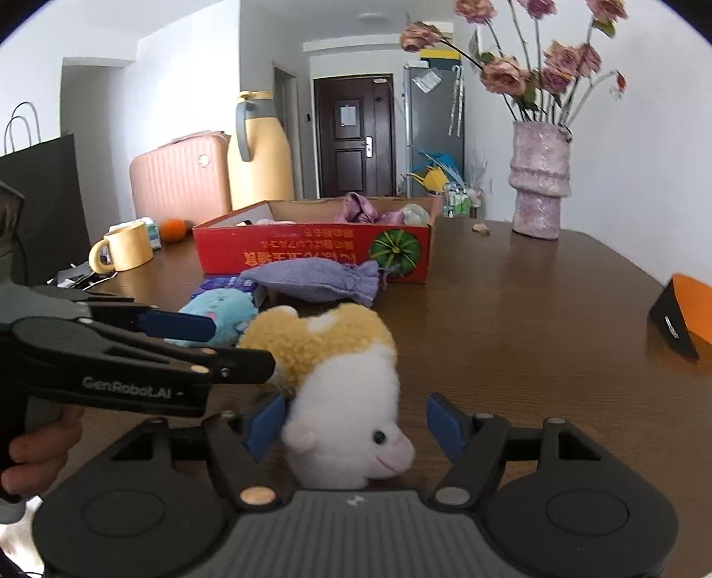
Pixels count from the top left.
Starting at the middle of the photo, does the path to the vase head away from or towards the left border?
away from
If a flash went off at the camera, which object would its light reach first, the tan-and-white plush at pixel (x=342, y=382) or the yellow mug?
the tan-and-white plush
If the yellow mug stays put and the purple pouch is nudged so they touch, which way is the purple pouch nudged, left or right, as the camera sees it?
left
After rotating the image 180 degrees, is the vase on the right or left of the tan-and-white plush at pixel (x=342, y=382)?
left
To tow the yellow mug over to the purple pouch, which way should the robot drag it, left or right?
right
